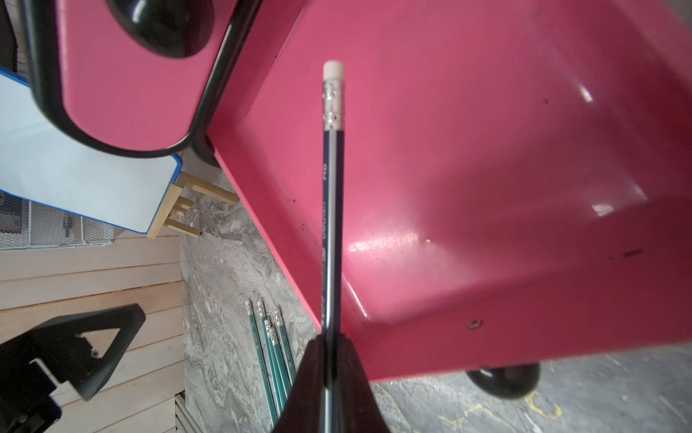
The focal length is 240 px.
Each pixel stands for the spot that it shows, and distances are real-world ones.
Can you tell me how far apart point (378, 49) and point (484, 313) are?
0.131m

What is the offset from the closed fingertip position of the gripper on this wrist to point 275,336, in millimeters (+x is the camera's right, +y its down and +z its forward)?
(-72, 95, 213)

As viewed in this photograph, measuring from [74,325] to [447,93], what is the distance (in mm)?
297

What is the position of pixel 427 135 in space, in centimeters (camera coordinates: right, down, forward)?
(4.8, -3.7, 12.2)

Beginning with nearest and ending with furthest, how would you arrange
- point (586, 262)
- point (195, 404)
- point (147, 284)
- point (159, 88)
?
point (586, 262) < point (159, 88) < point (195, 404) < point (147, 284)

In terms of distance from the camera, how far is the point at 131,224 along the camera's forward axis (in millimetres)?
443

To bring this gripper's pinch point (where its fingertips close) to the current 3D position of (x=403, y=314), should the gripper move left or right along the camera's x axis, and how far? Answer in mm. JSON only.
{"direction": "right", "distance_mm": 44}

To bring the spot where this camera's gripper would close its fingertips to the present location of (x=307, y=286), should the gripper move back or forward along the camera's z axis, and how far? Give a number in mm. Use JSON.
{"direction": "forward", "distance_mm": 66}

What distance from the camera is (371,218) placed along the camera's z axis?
152 millimetres

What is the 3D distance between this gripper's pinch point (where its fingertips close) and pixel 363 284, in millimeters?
74

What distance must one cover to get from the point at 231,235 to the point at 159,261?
367mm

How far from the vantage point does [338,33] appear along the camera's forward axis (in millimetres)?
132

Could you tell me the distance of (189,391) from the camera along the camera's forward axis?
0.554m

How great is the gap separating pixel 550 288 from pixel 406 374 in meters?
0.071

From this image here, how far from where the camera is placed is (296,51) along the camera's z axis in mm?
148

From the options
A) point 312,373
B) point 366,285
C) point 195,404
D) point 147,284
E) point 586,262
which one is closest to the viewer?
point 312,373

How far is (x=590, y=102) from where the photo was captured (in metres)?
0.088

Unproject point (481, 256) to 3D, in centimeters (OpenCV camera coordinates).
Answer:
(7.5, 2.0, 12.2)

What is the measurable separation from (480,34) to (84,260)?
771 millimetres

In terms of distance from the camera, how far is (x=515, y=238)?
0.112 metres

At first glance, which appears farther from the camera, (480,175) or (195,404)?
(195,404)

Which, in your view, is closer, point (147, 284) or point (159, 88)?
point (159, 88)

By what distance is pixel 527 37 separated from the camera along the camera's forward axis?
93 millimetres

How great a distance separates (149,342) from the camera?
1.963ft

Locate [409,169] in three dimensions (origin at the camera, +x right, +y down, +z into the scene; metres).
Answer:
(0.042, -0.022, 0.132)

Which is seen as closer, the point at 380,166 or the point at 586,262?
the point at 586,262

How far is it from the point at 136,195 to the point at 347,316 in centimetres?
38.0
